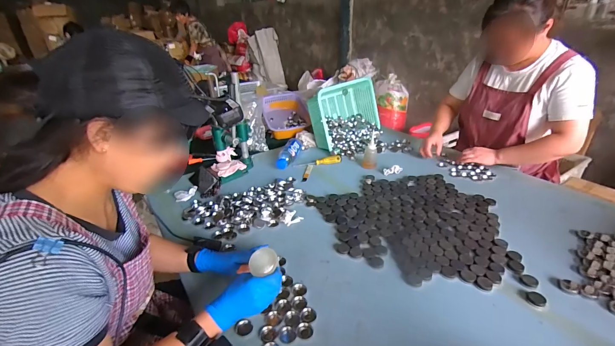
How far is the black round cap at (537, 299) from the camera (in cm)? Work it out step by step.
Edge pixels: (524, 293), (546, 303)
Actual size ≈ 5.2 cm
Apparent size = √((546 - 524)² + (303 - 293)²) = 24 px
Focal length ≈ 290 px
Distance from the camera = focal length × actual size / apparent size = 290 × 5.2 / 24 = 62.8 cm
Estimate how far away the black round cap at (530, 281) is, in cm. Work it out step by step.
Edge pixels: (519, 276), (538, 285)
Actual size ≈ 5.0 cm
Apparent size = √((538 - 519)² + (285 - 276)²) = 21 px
Distance from the camera = focal length × actual size / apparent size = 290 × 5.0 / 21 = 69.0 cm
